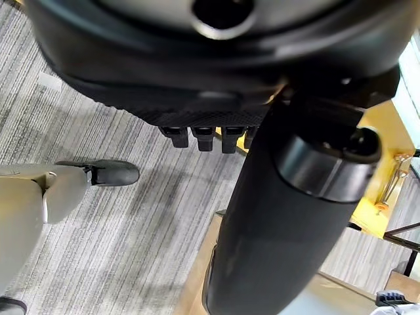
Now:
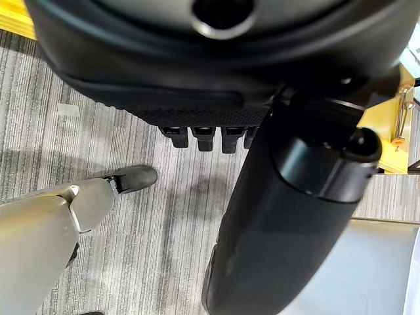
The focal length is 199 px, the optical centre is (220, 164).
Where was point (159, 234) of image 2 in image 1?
[112, 235]
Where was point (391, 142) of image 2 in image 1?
[375, 204]
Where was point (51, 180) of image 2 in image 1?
[9, 149]
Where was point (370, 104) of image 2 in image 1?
on the gripper
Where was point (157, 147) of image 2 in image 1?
[137, 146]
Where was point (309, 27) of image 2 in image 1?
on the gripper
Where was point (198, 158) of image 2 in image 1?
[177, 167]
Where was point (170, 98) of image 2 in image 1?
on the gripper
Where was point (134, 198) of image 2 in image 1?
[95, 192]
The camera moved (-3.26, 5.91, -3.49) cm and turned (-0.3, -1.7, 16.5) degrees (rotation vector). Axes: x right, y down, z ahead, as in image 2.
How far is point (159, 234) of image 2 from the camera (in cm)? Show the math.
Match in image 1: (112, 235)
Lens distortion: small
Without the rotation = (112, 235) rotated by (0.3, 1.7, -16.5) degrees = (144, 259)
Shift in y = 259 - 234 = 25 px
Pixels from centre = 259 - 164 = 95 px
Depth = (focal length * move down - pixels from centre * move ahead) / shift = (199 * 5.91 - 95 * (-3.49)) / 25 = (1176.09 - (-331.55)) / 25 = 1507.64 / 25 = 60.3 cm
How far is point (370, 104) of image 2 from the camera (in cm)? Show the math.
Match in image 1: it moves with the camera, so can't triangulate
Estimated depth ≈ 5.5 cm
